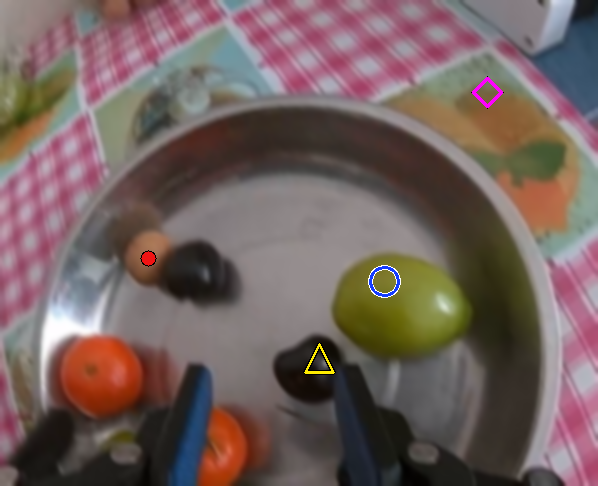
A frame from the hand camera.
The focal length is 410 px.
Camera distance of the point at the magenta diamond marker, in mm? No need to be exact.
Roughly 197 mm
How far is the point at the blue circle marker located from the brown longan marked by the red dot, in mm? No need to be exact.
Roughly 110 mm
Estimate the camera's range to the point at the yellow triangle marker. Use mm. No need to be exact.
Roughly 152 mm
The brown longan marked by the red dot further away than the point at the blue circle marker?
Yes
